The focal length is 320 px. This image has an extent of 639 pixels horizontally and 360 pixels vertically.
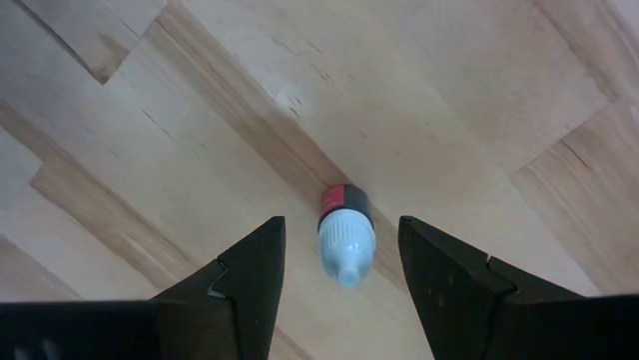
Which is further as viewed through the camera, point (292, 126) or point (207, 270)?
point (292, 126)

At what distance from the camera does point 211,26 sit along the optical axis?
0.367 ft

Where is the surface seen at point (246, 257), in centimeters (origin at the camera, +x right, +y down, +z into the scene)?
(-1.6, 1.8, 7.5)

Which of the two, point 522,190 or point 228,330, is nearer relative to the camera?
point 228,330

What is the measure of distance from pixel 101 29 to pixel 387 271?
0.142 metres

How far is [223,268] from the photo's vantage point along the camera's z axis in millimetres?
69

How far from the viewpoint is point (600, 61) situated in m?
0.107

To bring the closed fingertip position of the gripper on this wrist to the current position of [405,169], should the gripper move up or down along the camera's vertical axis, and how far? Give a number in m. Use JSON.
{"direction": "up", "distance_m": 0.022}

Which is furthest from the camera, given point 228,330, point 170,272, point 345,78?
point 170,272

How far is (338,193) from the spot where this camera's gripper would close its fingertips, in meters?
0.017

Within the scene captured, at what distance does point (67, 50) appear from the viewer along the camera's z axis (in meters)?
0.118

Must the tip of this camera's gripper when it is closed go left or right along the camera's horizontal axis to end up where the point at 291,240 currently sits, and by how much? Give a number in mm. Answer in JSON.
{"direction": "left", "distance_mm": 22}

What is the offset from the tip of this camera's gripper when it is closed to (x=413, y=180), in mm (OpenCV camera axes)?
(26, -18, 14)

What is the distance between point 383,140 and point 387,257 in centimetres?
4.9

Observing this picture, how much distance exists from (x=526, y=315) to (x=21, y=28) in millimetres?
173

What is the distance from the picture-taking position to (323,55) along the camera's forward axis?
11.2cm

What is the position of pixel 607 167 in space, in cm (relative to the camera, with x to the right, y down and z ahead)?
(10.6, -0.4, 11.7)

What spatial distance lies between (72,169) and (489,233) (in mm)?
170

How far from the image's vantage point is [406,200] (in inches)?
4.96

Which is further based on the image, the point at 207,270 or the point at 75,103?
the point at 75,103

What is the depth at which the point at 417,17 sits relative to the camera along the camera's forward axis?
0.107m

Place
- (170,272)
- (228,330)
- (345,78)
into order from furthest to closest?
(170,272)
(345,78)
(228,330)

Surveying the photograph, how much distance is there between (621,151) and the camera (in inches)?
4.53

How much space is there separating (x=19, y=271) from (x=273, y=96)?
0.145 metres

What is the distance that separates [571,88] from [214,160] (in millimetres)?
130

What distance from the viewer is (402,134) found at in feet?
0.389

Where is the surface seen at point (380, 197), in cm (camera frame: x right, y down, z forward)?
(2.5, 0.7, 12.6)
